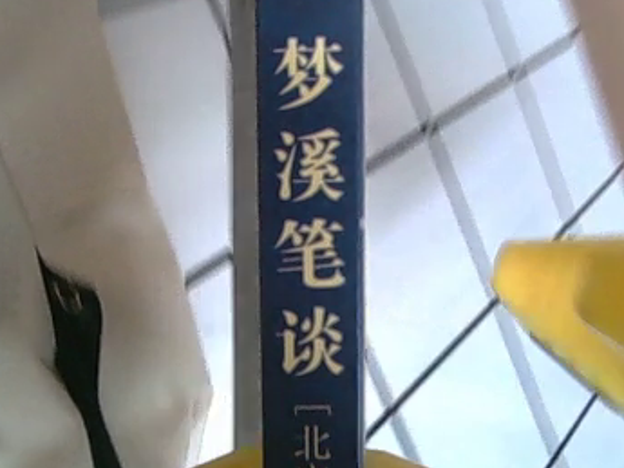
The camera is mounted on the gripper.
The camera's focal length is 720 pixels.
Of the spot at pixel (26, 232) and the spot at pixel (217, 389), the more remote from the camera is the spot at pixel (217, 389).
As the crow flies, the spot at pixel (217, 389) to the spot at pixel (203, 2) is 14.8 cm.
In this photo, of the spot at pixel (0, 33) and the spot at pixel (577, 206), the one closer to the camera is the spot at pixel (0, 33).
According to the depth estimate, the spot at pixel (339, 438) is 6.0 cm from the camera.
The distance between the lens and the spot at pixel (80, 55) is 24.0 cm.
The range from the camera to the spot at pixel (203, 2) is 27.8 cm.
